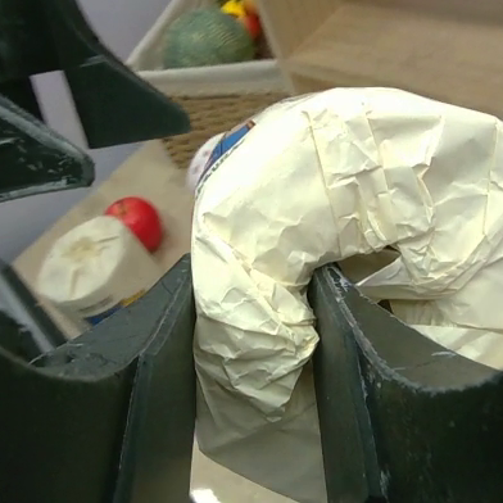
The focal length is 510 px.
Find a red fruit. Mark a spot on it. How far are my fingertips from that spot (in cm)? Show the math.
Where the fingertips would meet: pixel (256, 263), depth ≈ 14.9 cm
Red fruit: pixel (136, 213), depth ≈ 65.3 cm
Forward = object depth − fingertip depth = 65.3 − 14.9 = 50.4 cm
Right of the fingertips ≈ -16.0 cm
Down from the fingertips ≈ -0.4 cm
Distance = √(forward² + right² + down²) = √(50.4² + (-16.0)² + (-0.4)²) = 52.9 cm
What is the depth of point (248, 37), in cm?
65.0
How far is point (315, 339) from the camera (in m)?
0.115
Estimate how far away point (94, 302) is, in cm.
53.3
